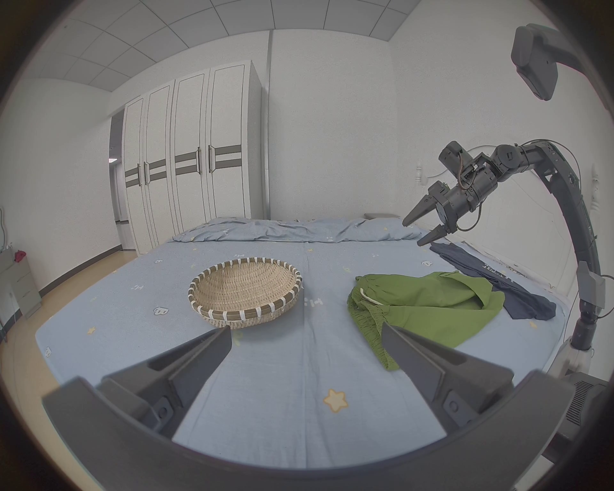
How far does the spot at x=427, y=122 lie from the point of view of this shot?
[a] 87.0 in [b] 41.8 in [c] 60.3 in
b
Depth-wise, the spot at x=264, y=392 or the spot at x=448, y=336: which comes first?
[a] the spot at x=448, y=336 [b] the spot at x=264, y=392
b
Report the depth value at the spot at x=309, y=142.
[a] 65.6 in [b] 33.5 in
a
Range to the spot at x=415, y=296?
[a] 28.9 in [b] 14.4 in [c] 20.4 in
b
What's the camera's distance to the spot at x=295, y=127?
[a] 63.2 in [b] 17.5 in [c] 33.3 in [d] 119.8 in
a
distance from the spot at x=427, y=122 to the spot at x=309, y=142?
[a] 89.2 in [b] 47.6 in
b
